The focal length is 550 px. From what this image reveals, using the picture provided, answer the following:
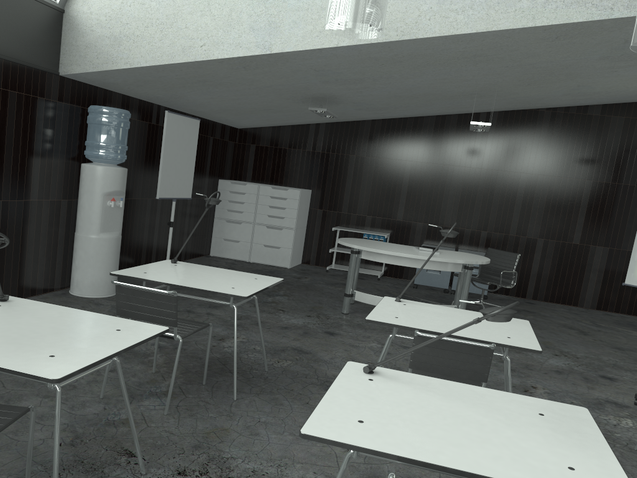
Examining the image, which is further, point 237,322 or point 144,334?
point 237,322

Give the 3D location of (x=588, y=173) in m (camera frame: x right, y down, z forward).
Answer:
(3.68, -0.89, 7.52)

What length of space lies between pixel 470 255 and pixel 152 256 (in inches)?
150

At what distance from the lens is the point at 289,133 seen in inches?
336

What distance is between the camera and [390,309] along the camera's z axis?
3241 mm

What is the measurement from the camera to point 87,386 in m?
3.26

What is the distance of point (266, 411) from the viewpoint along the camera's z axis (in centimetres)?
322

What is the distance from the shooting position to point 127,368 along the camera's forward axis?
359 centimetres

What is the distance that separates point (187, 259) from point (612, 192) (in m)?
5.91

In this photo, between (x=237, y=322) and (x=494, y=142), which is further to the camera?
(x=494, y=142)

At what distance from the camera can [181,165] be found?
6.38 meters

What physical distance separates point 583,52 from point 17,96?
4.69 m

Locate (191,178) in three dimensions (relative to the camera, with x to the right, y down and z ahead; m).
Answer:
(-1.52, -0.73, 6.62)

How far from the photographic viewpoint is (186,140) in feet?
20.9

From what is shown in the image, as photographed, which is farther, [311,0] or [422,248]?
[422,248]

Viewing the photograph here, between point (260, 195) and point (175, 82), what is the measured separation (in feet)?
9.75

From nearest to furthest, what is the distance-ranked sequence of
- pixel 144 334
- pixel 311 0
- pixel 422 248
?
pixel 144 334, pixel 311 0, pixel 422 248

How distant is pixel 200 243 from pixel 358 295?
10.8ft

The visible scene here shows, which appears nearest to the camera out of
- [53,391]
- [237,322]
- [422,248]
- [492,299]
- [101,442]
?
[101,442]

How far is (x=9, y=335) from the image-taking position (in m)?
2.06

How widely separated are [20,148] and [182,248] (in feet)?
6.09

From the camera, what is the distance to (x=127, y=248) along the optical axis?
6299mm

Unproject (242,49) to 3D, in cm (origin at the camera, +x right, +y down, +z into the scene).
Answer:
(-61, -152, 444)
